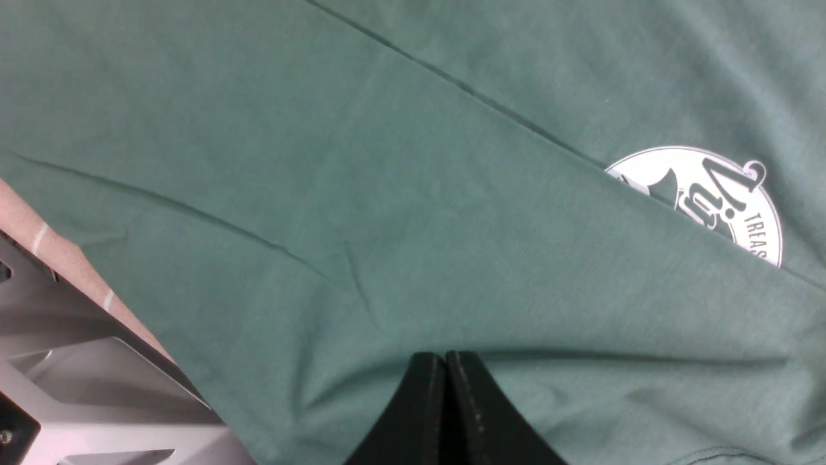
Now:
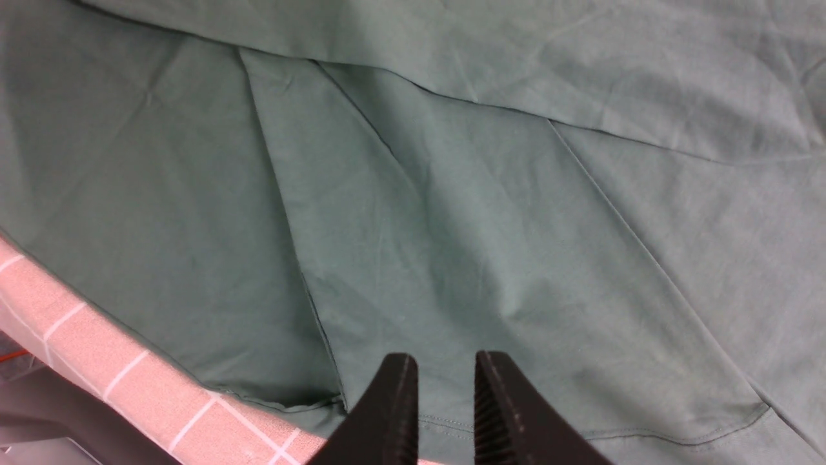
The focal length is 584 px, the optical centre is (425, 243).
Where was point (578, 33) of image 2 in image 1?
out of view
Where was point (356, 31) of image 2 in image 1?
out of view
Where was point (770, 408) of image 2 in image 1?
out of view
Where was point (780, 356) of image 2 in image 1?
out of view
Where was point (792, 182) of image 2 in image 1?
out of view
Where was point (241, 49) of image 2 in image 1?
out of view
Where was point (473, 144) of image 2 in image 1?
out of view
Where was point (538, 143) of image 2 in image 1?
out of view
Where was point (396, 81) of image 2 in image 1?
out of view
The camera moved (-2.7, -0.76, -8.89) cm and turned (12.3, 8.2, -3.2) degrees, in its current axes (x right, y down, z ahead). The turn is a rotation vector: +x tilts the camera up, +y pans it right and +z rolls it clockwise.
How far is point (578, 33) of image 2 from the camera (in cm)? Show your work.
In image 1: out of view, so can't triangulate
Depth by eye ≈ 36.7 cm
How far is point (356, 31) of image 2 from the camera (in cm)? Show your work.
In image 1: out of view, so can't triangulate
Depth by eye ≈ 36.9 cm
